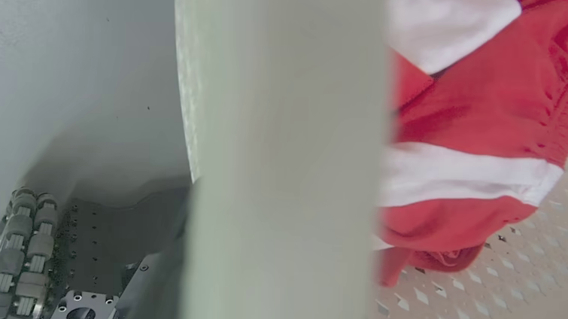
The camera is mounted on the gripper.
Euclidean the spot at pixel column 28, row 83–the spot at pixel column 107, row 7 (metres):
0.115
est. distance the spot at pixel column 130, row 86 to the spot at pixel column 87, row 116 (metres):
0.060
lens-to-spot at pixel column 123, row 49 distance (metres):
0.378
